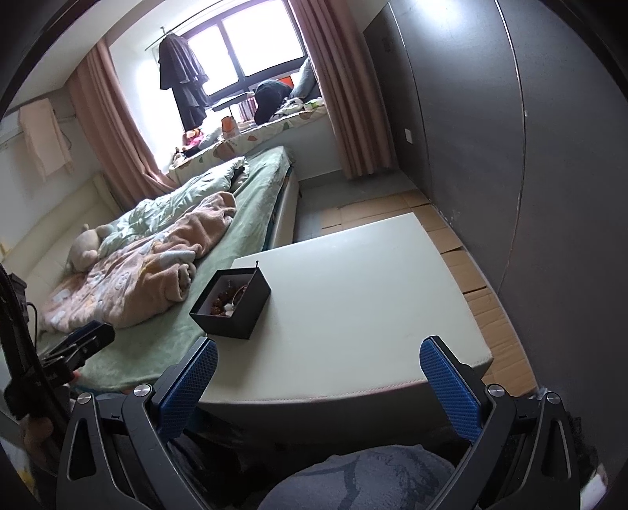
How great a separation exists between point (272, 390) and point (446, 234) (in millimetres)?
1072

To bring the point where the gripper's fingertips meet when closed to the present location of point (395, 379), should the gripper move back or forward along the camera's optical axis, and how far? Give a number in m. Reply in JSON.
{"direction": "forward", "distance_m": 0.126}

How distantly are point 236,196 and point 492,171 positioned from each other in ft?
3.30

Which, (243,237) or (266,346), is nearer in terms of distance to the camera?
(266,346)

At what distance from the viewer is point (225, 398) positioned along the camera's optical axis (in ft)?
0.98

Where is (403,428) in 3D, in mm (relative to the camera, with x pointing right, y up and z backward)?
(162, -298, -363)

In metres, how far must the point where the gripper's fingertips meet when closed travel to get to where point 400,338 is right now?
0.20

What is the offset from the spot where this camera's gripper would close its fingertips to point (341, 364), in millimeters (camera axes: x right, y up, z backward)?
(30, -86, -168)

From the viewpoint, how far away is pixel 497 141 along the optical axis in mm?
478

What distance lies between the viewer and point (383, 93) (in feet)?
4.58

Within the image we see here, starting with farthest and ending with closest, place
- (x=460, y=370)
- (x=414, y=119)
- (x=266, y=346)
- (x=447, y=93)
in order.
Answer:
(x=414, y=119), (x=447, y=93), (x=266, y=346), (x=460, y=370)

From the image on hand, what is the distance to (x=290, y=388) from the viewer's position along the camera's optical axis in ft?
0.94

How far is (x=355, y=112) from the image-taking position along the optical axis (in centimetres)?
141.2

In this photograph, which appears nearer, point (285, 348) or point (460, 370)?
point (460, 370)

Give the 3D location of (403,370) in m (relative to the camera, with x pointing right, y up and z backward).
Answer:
(0.103, -0.121, -0.260)

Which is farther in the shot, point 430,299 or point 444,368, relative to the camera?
point 430,299

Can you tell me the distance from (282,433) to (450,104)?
1.12 metres

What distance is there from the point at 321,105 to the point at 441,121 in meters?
1.06

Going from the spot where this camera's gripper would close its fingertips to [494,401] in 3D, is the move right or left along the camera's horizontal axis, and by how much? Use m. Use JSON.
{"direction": "right", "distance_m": 0.056}

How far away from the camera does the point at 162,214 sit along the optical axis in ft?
3.39

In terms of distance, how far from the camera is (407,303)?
1.092 ft

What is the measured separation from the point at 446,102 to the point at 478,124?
0.22 meters

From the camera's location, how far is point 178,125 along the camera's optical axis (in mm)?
2047

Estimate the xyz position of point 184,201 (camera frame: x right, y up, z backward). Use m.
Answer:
(-0.624, 0.319, -0.987)

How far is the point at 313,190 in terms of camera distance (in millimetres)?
1901

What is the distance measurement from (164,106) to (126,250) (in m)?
1.98

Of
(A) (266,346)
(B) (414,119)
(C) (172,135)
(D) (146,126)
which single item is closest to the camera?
(A) (266,346)
